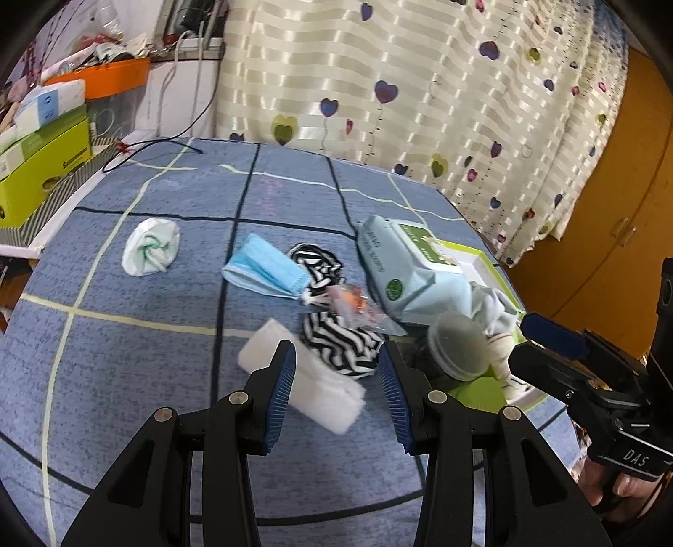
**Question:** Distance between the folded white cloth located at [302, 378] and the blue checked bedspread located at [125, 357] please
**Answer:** Just about 6.1 in.

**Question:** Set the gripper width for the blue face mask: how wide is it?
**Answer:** 1.9 in

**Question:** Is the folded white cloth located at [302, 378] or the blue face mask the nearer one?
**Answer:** The folded white cloth.

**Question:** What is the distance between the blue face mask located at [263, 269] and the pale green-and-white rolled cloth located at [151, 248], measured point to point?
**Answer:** My estimate is 4.5 in.

